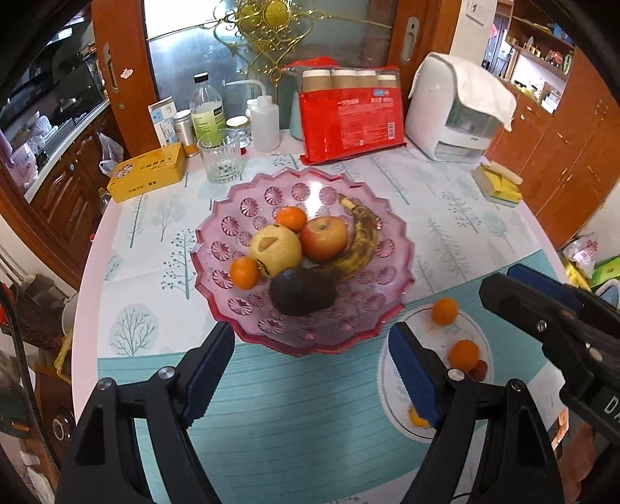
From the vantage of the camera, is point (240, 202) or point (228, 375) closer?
point (228, 375)

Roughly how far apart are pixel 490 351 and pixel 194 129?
715 mm

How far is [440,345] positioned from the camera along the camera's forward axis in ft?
0.942

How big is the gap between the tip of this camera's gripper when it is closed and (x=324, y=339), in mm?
109

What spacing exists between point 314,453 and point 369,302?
19.5 cm

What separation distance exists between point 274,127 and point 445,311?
1.582ft

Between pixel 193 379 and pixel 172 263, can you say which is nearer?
pixel 193 379

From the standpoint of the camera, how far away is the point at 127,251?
0.337m

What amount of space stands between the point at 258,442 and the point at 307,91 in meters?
0.550

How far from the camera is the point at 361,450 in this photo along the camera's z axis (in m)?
0.213

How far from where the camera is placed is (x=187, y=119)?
408 mm

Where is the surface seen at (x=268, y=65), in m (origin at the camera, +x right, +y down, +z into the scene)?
(-0.097, -0.481, 0.427)

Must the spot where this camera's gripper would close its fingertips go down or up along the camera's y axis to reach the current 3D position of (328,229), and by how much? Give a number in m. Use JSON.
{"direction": "up", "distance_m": 0.078}

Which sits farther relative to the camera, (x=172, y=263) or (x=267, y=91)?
(x=267, y=91)

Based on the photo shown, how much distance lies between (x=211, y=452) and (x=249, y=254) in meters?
0.261

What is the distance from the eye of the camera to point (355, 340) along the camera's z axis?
0.222m

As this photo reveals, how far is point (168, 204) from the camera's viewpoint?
0.399m

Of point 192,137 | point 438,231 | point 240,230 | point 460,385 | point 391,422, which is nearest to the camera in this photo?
point 460,385

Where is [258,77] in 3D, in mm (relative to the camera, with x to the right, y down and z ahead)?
(-126, -466, 458)

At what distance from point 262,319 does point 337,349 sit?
92 millimetres

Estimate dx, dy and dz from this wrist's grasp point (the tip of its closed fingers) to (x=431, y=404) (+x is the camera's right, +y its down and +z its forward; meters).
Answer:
(0.042, 0.014, -0.067)

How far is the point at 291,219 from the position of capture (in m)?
0.325

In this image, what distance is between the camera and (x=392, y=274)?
0.929 ft

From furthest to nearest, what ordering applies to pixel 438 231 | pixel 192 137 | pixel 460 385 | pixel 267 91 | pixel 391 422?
pixel 267 91
pixel 192 137
pixel 438 231
pixel 391 422
pixel 460 385

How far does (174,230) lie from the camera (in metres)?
0.366

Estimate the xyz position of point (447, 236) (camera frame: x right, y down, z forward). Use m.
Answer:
(0.263, -0.049, 0.395)

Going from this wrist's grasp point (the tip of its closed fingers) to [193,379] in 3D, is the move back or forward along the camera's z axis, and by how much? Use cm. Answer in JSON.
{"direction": "back", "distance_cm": 6.0}
